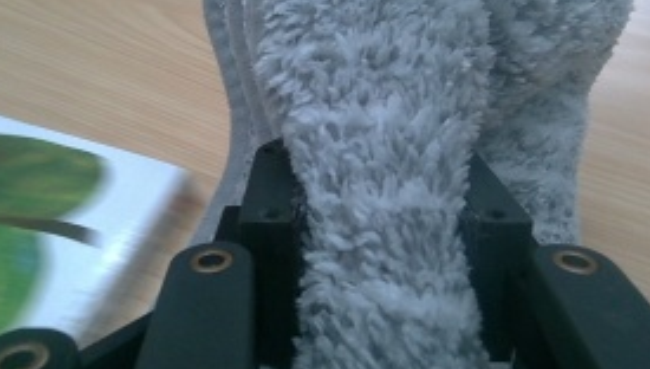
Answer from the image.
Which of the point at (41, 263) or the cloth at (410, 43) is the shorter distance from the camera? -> the cloth at (410, 43)
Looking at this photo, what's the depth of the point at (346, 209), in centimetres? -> 7.7 centimetres
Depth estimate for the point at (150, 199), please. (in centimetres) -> 17.8 centimetres
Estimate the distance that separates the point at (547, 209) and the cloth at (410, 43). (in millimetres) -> 58 millimetres
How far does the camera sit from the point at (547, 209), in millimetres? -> 116 millimetres
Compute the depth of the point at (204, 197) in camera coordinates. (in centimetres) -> 19.6 centimetres
